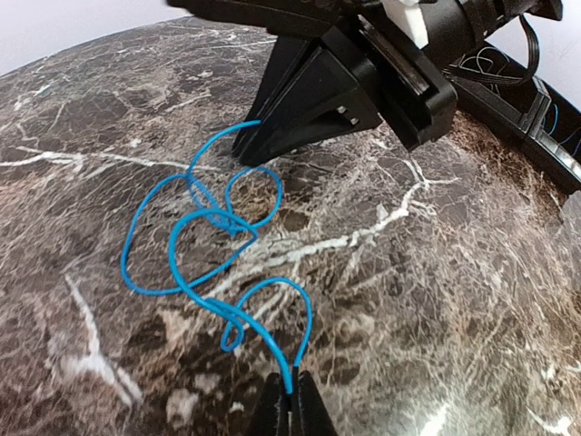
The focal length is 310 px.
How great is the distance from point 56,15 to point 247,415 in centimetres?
43.2

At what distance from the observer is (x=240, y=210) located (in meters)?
0.17

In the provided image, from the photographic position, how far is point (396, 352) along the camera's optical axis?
0.14m

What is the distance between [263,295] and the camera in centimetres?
14.3

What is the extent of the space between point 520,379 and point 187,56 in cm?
37.9

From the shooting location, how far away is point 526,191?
257mm

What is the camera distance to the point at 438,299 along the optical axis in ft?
0.52

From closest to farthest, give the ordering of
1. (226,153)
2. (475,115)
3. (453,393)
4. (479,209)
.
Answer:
(453,393), (226,153), (479,209), (475,115)

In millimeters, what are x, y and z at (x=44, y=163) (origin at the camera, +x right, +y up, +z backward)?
(-158, 37, -162)

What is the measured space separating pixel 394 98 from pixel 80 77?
0.888 feet

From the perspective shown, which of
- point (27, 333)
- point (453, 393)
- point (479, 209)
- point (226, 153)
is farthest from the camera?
point (479, 209)

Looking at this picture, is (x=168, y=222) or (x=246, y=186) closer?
(x=168, y=222)

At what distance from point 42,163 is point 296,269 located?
0.583 ft

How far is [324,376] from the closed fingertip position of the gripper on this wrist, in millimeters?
39

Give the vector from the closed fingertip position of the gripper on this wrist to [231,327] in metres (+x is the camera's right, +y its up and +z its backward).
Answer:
(-0.025, 0.006, -0.038)

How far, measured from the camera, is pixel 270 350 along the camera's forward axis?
0.13 m

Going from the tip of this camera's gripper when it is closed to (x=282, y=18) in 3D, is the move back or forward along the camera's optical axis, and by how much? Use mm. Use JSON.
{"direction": "back", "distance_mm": 20}

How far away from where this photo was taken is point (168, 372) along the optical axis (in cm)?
11.3

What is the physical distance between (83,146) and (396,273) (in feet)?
0.70

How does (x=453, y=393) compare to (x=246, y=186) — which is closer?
(x=453, y=393)

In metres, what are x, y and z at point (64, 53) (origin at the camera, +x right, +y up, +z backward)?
(-0.244, 0.186, -0.254)

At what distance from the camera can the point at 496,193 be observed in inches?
9.33

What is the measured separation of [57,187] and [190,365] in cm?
13.2

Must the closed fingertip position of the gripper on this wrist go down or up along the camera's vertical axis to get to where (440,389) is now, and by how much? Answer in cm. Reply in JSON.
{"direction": "down", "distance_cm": 3.1}

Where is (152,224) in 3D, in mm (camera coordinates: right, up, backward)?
(-68, -3, -154)

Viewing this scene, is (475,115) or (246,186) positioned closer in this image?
(246,186)

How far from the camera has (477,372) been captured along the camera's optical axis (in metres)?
0.13
